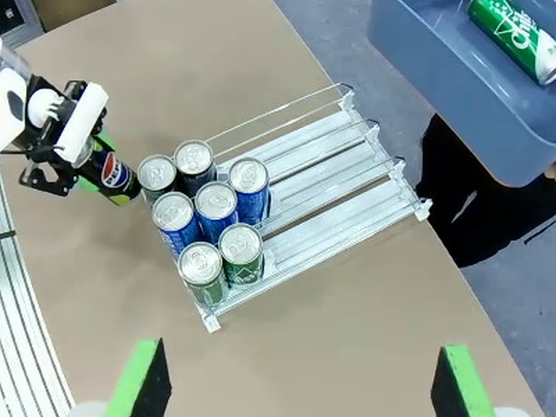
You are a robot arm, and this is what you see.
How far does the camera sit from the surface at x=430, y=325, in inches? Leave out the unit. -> 27.2
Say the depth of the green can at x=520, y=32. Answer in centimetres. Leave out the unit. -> 53.2
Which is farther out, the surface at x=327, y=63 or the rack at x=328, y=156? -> surface at x=327, y=63
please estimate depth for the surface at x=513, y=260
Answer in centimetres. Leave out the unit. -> 170.4
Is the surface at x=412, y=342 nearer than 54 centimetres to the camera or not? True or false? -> False
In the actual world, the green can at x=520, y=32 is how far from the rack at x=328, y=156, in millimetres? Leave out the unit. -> 363
